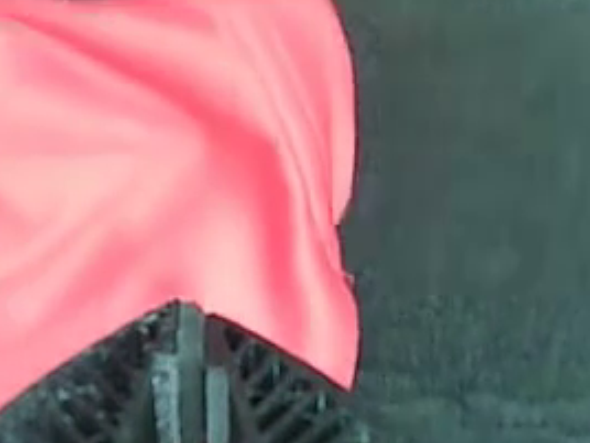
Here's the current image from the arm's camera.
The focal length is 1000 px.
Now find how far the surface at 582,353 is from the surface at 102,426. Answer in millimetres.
154

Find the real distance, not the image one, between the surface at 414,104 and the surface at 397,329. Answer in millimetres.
51

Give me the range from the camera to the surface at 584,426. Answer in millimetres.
239

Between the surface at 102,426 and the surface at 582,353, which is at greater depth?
surface at 582,353

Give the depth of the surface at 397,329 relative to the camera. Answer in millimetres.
231

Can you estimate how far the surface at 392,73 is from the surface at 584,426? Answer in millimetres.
94

